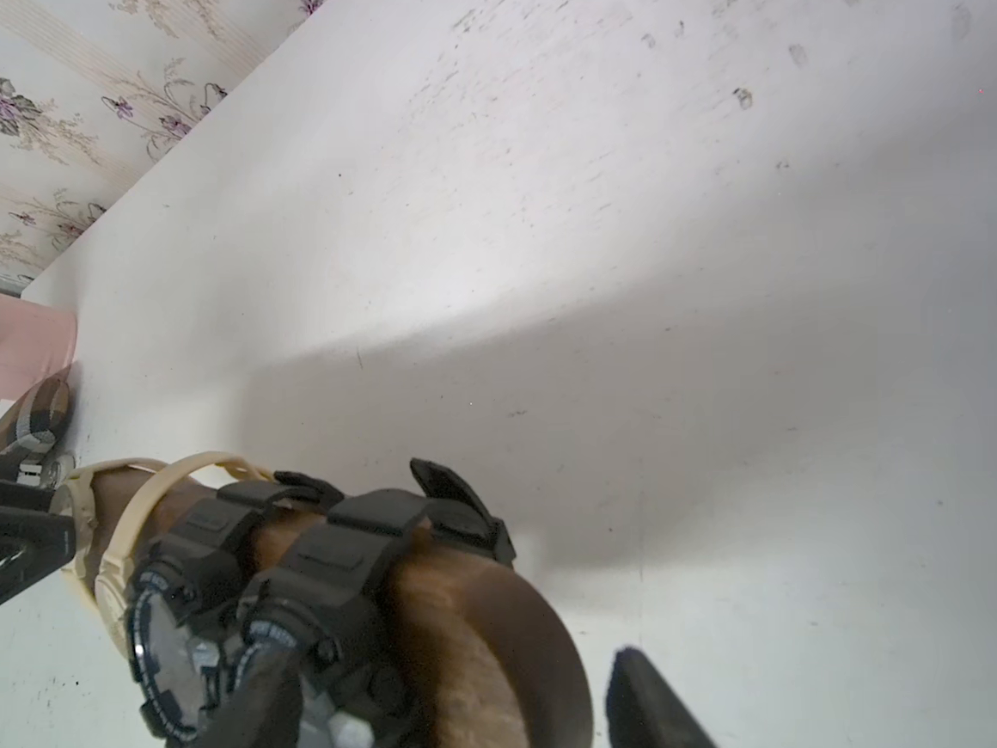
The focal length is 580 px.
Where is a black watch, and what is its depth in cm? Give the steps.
Pixel: (193, 646)
Opposite edges: (143, 699), (267, 482)
Size in the image = √((267 - 143)² + (699 - 482)²) = 250 px
Physical size ≈ 6.5 cm
Distance = focal length × physical size / size in the image = 580 × 6.5 / 250 = 15.1 cm
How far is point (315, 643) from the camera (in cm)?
10.7
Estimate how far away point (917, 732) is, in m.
0.132
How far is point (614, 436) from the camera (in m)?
0.193
